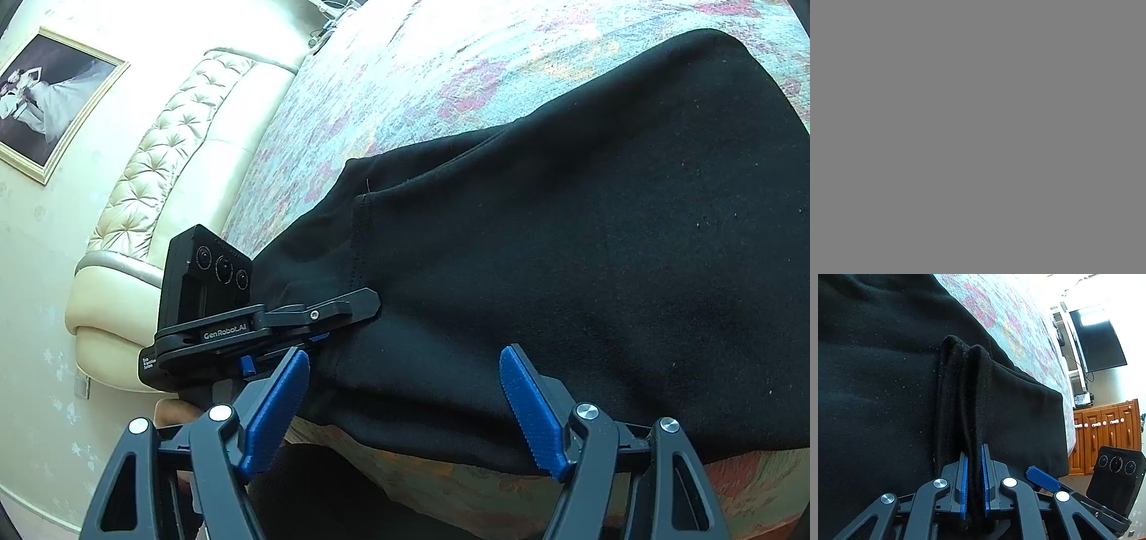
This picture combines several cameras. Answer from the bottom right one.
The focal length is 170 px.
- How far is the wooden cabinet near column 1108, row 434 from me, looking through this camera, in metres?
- 1.196 metres
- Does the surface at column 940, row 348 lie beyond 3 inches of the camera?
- yes
